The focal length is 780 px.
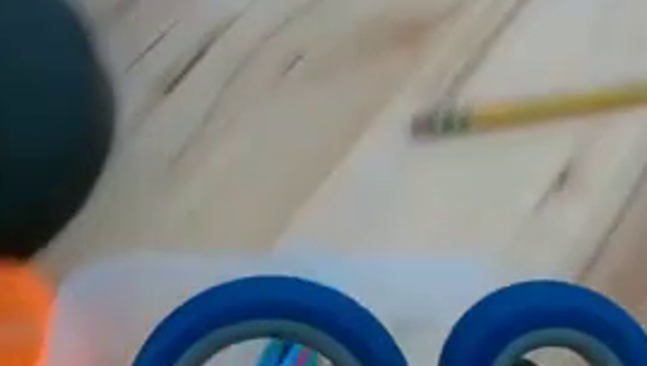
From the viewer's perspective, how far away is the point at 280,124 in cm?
31.2

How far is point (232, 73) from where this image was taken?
32.9cm

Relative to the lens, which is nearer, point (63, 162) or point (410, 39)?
point (63, 162)

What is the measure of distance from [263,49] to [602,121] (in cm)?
14.1

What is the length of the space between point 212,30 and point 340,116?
73 millimetres

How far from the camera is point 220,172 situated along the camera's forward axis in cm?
30.1

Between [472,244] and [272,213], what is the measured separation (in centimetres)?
7.4

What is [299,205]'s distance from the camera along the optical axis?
0.290 m

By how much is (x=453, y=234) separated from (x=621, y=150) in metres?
0.076

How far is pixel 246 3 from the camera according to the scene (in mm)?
351

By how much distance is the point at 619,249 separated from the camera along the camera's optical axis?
27.0 centimetres

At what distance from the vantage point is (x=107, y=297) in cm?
23.7

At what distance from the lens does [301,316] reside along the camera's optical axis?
3.73 inches

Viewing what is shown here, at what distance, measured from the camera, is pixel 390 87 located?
12.57 inches

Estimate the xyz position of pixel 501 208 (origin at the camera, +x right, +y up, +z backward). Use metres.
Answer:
(0.065, -0.009, -0.283)

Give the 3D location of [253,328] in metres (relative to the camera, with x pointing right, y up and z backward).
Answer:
(-0.009, -0.018, -0.096)

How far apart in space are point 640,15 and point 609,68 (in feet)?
0.113

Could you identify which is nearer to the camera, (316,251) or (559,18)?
(316,251)

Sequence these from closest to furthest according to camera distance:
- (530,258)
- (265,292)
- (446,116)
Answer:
1. (265,292)
2. (530,258)
3. (446,116)

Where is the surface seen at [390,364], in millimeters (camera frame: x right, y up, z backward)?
(8, -22, -94)

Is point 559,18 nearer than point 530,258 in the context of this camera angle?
No

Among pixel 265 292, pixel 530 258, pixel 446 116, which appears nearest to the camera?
pixel 265 292

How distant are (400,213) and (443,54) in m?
0.080
